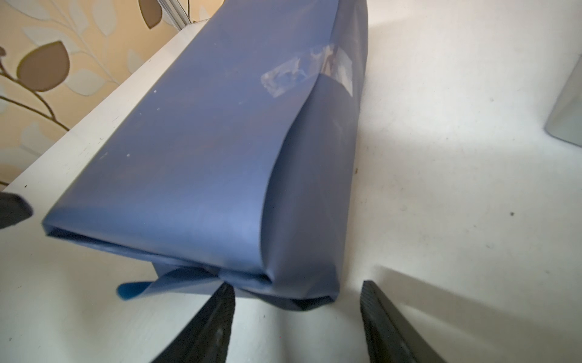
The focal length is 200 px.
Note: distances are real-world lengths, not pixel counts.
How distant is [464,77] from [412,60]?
4.7 centimetres

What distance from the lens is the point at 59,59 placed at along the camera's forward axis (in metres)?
0.431

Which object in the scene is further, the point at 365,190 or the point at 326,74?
the point at 365,190

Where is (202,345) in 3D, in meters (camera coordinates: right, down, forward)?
(-0.031, 0.052, 0.066)

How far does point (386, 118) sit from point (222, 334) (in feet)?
0.525

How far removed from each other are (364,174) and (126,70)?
67.5 cm

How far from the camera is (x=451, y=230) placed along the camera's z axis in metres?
0.105

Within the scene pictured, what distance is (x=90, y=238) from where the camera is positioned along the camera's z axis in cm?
9.8

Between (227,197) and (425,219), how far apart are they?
104mm

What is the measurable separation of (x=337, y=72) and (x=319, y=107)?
0.122 feet

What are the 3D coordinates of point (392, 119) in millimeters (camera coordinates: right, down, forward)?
(71, -41, 154)

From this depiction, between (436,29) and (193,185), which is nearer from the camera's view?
(193,185)

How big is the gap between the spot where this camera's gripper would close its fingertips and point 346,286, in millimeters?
30

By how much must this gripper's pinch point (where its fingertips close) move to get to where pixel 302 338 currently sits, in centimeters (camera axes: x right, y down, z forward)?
(0.3, 2.5, 0.7)

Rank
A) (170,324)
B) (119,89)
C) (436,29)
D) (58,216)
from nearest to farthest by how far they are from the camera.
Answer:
1. (58,216)
2. (170,324)
3. (436,29)
4. (119,89)

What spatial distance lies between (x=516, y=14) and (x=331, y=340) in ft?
0.889

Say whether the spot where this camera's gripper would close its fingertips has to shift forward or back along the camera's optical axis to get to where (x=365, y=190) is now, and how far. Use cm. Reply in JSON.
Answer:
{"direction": "forward", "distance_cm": 3.7}

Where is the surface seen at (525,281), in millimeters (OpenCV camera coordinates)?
(96, 42, 86)

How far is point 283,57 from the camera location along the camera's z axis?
116 mm

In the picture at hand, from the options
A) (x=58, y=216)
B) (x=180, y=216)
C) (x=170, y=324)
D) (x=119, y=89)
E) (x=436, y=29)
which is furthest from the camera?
(x=119, y=89)

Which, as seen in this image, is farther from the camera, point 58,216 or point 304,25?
point 304,25

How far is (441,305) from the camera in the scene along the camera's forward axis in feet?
0.298

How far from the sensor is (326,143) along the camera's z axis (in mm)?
95

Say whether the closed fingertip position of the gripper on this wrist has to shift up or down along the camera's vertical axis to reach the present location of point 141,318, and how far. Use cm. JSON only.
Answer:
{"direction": "down", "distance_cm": 3.9}

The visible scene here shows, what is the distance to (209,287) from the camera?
11.6 cm

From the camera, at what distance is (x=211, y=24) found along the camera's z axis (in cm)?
17.4

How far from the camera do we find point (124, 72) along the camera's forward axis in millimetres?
522
